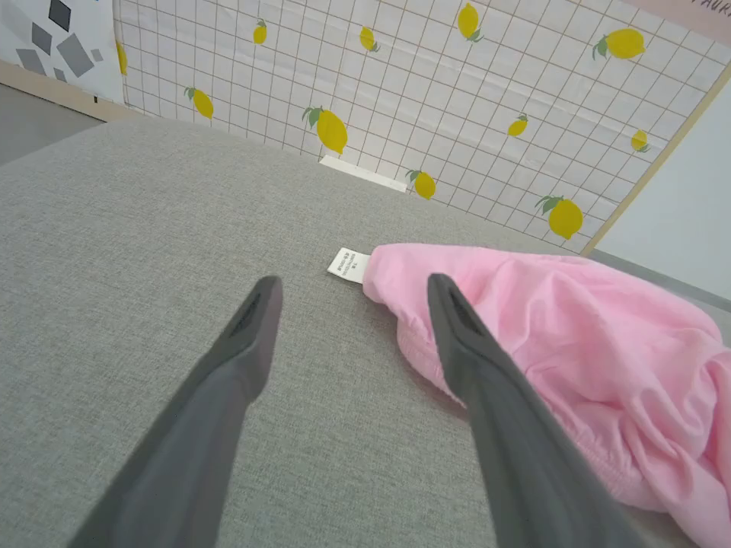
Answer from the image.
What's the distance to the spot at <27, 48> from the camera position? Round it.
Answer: Roughly 0.87 m.
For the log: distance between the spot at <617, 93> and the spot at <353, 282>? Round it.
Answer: Roughly 0.75 m.
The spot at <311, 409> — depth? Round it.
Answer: Roughly 0.19 m.
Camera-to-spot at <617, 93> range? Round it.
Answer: Roughly 0.71 m.
